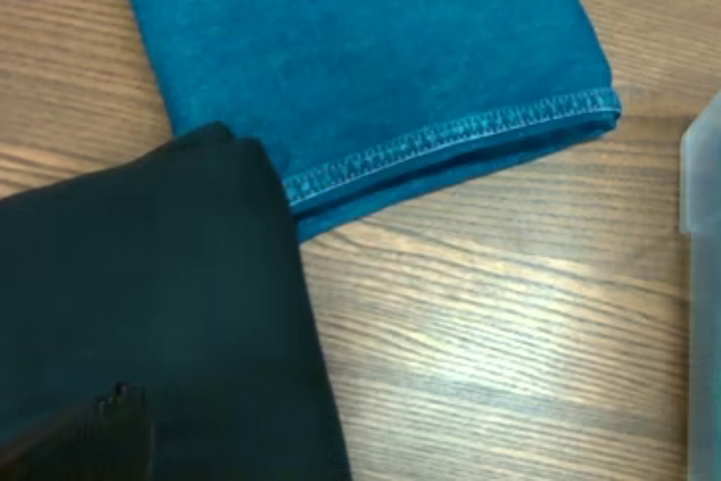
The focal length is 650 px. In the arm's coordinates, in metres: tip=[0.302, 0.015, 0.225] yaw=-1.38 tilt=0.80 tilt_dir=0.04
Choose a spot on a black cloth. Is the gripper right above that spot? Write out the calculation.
Black cloth: at (135, 289)
Going straight down, the gripper lands at: (381, 419)
Offset right in the picture ≈ -0.105 m
Offset up in the picture ≈ 0.049 m
Picture right, in the arm's axes = (cos(yaw), sin(yaw)) = (cos(-1.38), sin(-1.38)) = (0.190, -0.982)
Picture up, in the arm's axes = (-sin(yaw), cos(yaw)) = (0.982, 0.190)
Move = offset right * picture right + offset up * picture up = -0.105 * (0.190, -0.982) + 0.049 * (0.982, 0.190) = (0.028, 0.112) m
Goal = tip + move = (0.302, 0.015) + (0.028, 0.112) = (0.330, 0.127) m
Length of the move = sqrt(0.028^2 + 0.112^2) = 0.115 m
Lined up (within 0.02 m)? 0.115 >= 0.02, so no
